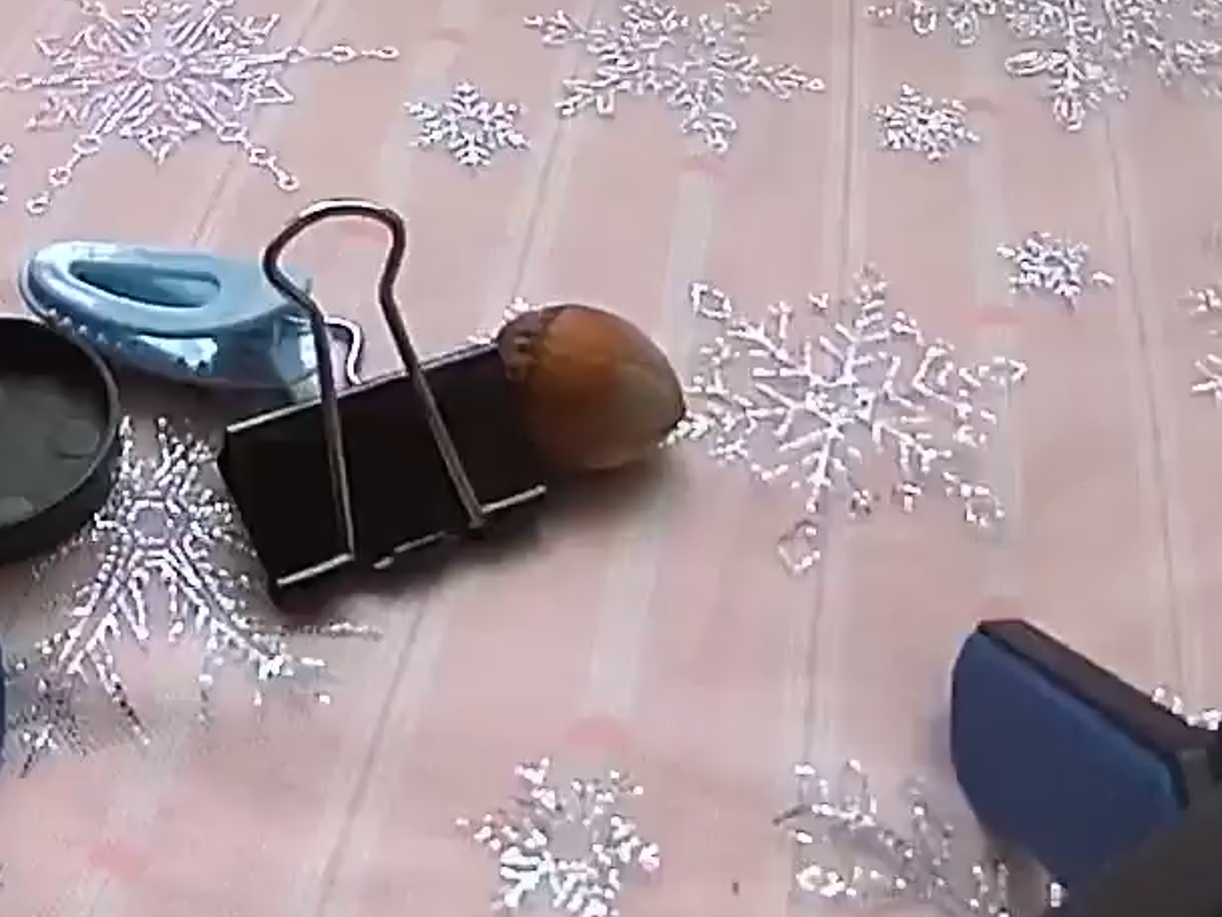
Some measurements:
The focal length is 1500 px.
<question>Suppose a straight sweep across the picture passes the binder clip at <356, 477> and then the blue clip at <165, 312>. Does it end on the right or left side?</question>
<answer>Left</answer>
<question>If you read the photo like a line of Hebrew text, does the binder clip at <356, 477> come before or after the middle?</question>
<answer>After</answer>
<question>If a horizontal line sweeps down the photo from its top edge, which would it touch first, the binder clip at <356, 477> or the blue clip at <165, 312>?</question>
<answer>The blue clip</answer>
